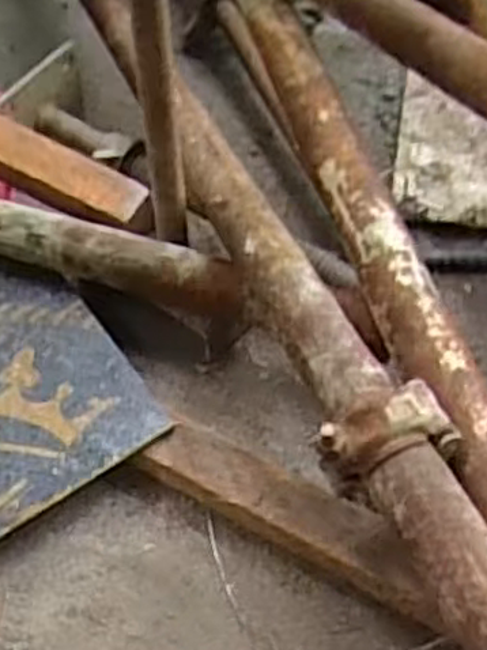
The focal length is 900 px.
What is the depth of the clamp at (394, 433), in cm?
57.0
